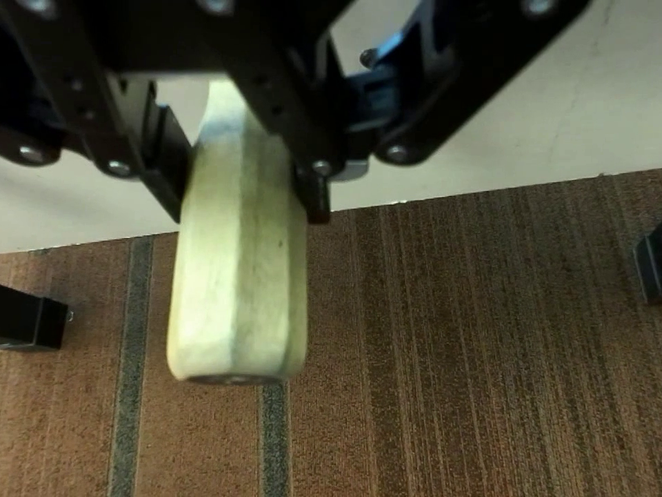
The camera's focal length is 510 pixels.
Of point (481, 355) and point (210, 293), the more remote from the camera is point (481, 355).
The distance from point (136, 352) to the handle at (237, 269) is one hundred six centimetres.
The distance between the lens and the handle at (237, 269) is thirteen centimetres.
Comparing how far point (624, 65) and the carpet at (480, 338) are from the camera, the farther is the carpet at (480, 338).
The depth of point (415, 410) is ninety centimetres.
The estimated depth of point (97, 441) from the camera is one hundred five centimetres.
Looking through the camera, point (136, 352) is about one hundred nine centimetres away.
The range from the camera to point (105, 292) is one hundred eighteen centimetres.
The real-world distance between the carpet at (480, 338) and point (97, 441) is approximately seventy-nine centimetres.
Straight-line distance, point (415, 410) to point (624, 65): seventy-four centimetres.
